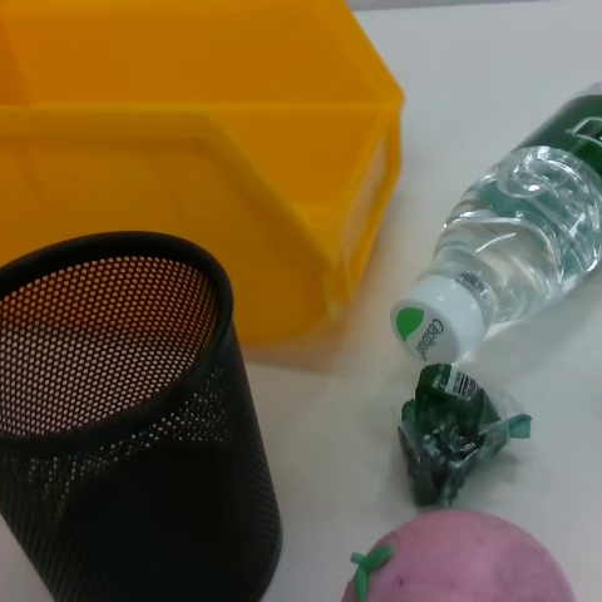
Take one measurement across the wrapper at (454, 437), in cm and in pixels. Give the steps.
Actual size ≈ 3.2 cm
Opposite edges: (415, 392), (478, 465)
Size in pixels = √((478 - 415)² + (465 - 392)²) = 96 px
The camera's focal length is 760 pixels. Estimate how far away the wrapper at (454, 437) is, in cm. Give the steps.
Distance from the camera = focal length · actual size / size in pixels = 760 · 3.2 / 96 = 25.3 cm
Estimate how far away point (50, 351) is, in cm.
23.8
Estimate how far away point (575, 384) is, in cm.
29.5
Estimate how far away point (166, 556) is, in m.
0.210
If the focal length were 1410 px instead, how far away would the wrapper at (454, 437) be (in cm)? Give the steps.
Distance from the camera = focal length · actual size / size in pixels = 1410 · 3.2 / 96 = 47.0 cm
